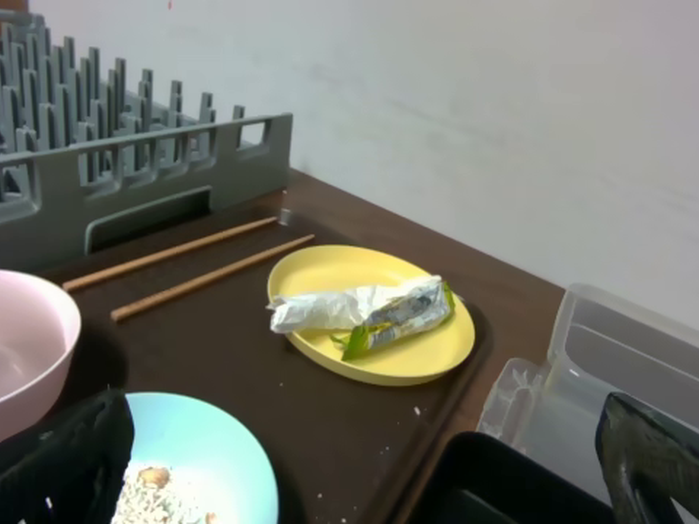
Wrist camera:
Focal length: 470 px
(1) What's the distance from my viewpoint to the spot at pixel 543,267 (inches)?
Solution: 23.2 in
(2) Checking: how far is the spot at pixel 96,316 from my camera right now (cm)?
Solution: 34.7 cm
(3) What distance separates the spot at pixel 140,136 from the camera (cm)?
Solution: 40.7 cm
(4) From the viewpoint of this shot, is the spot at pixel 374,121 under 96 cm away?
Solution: yes
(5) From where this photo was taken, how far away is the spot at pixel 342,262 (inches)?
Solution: 18.9 in
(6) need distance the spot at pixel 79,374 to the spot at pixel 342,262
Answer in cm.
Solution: 25.3 cm
